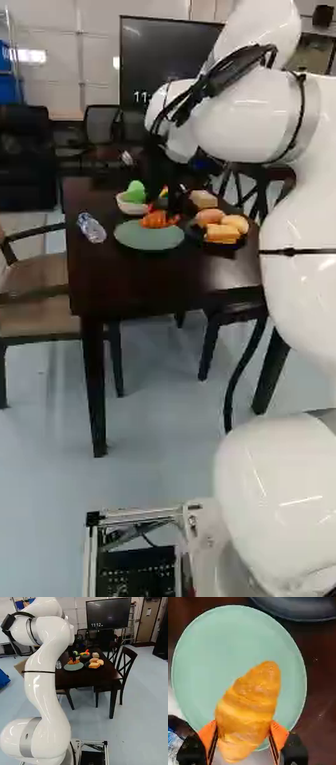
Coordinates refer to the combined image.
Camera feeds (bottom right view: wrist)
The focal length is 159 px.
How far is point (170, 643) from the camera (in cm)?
33.0
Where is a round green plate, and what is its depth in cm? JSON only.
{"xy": [204, 661], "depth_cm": 29.9}
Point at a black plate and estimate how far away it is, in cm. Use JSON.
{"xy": [286, 602], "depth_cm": 22.7}
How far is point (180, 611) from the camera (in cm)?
30.4
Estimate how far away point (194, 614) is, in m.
0.296
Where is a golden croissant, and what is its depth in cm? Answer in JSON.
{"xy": [250, 708], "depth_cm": 16.0}
